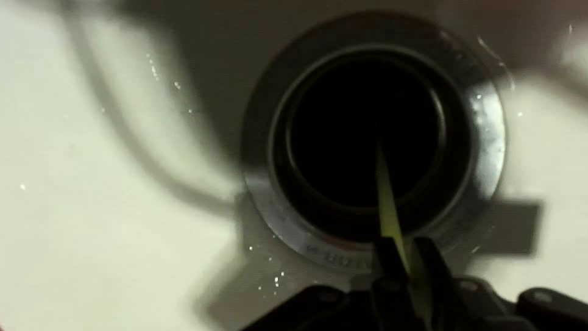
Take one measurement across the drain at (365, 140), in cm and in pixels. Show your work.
Real span ≈ 11.3 cm
Edges: (243, 174), (501, 103)
Span in the image = sqrt((501 - 243)^2 + (174 - 103)^2) = 268 px
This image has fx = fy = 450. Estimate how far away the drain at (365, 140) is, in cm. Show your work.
Depth = focal length * real span / span in the image = 450 * 11.3 / 268 = 19.0 cm
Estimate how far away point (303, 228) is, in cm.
20.6
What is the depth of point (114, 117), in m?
0.185
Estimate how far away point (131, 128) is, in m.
0.187
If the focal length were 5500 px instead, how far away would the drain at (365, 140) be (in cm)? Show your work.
Depth = focal length * real span / span in the image = 5500 * 11.3 / 268 = 231.9 cm
